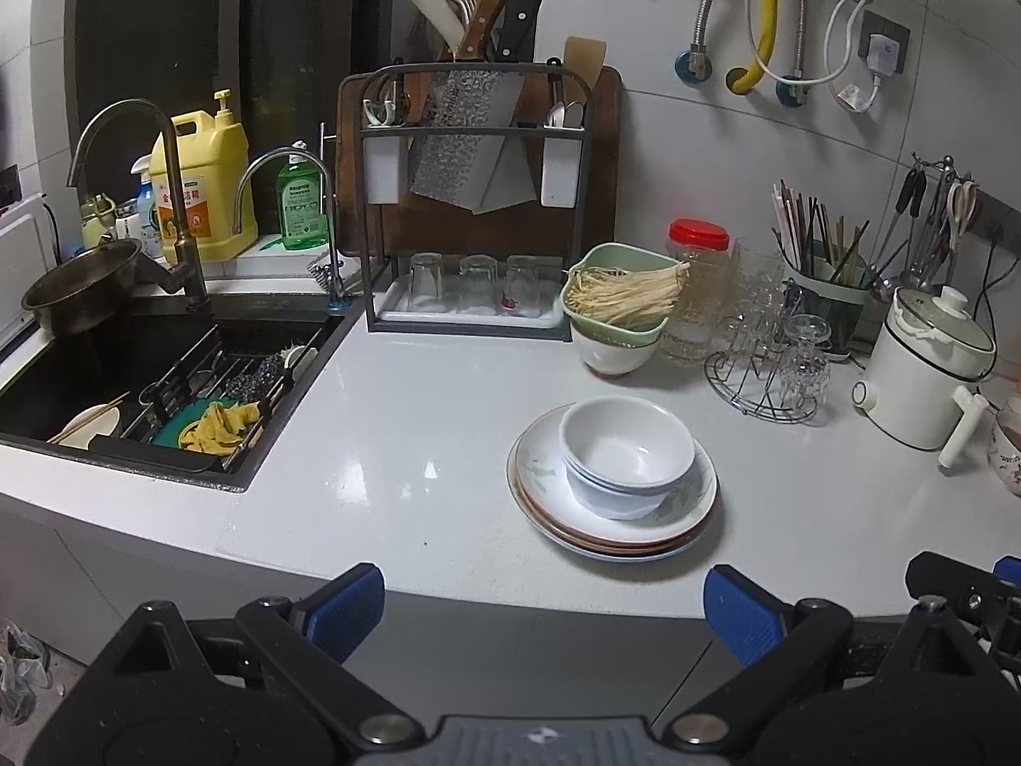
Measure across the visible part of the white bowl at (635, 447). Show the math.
Real span: about 12.8 cm
Opposite edges: (562, 420), (689, 466)
Span in the image = sqrt((689 - 562)^2 + (466 - 420)^2) = 135 px
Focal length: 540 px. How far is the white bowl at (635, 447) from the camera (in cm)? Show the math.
Distance = focal length * real span / span in the image = 540 * 12.8 / 135 = 51.2 cm
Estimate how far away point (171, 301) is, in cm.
78.5
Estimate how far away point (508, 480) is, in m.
0.485
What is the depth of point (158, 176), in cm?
70.4
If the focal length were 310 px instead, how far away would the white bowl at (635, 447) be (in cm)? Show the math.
Distance = focal length * real span / span in the image = 310 * 12.8 / 135 = 29.4 cm
